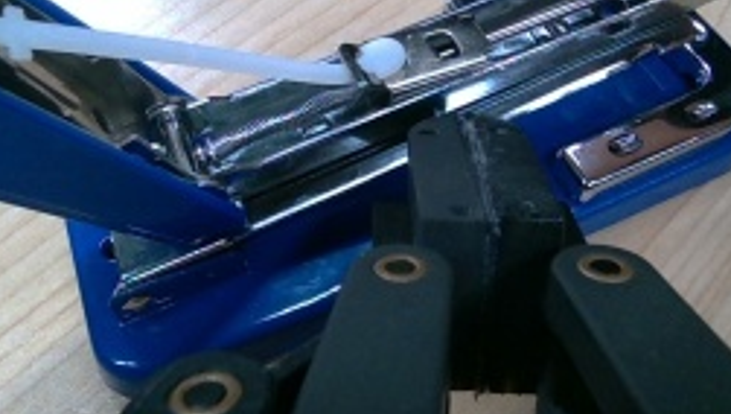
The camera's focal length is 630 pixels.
(1) Is the point at x=100, y=272 further back in the scene than the point at x=484, y=255? Reply YES or NO.
Solution: YES
(2) Which would the camera see as farther away: the point at x=295, y=53 or the point at x=680, y=231? Tell me briefly.
Solution: Farther: the point at x=295, y=53
(3) Depth reading at the point at x=604, y=260? Tell me briefly.
Solution: Roughly 71 millimeters.
(4) Find the depth of the point at x=91, y=380. Tell me briefly.
Solution: Looks like 112 millimeters.
(5) Depth of the point at x=103, y=74 from the viewer? Tell me briefly.
Solution: Somewhere near 89 millimeters.
(6) Please give distance of the point at x=91, y=380 from the point at x=100, y=272. Tell me briefly.
Solution: Approximately 19 millimeters.
